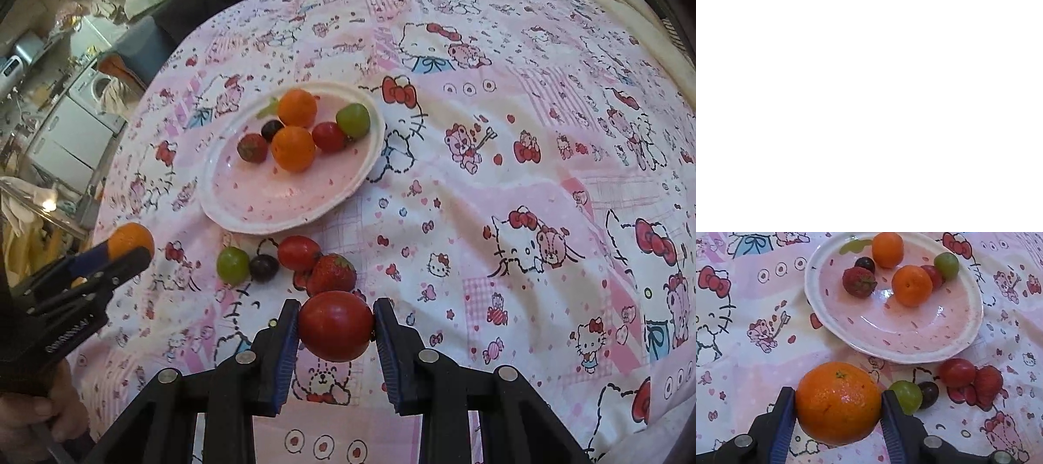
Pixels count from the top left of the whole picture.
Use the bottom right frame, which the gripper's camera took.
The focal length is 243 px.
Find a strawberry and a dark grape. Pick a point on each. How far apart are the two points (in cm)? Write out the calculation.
Strawberry: pixel (859, 282), depth ≈ 24.8 cm
Dark grape: pixel (865, 264), depth ≈ 26.9 cm
Difference in the image plane ≈ 2.8 cm
Depth difference = 26.9 - 24.8 = 2.1 cm
Distance = √(difference in the image plane² + depth difference²) = √(2.8² + 2.1²) = 3.5 cm
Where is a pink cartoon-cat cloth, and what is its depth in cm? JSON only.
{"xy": [717, 317], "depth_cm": 23.5}
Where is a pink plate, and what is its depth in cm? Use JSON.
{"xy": [914, 337], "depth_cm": 23.6}
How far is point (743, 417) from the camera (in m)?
0.180
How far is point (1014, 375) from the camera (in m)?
0.207
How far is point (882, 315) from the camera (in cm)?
25.0
